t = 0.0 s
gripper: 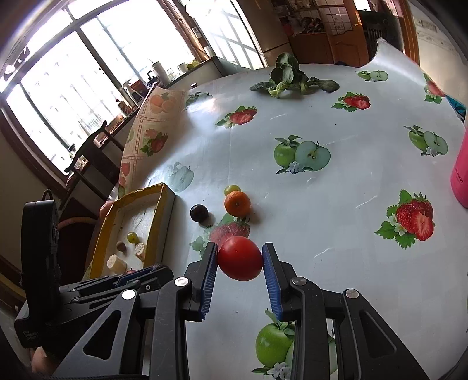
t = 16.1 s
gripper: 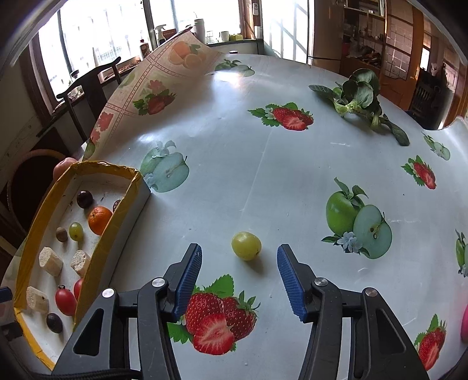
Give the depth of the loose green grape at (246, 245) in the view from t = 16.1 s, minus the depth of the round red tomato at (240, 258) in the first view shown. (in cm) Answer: 3.5 centimeters
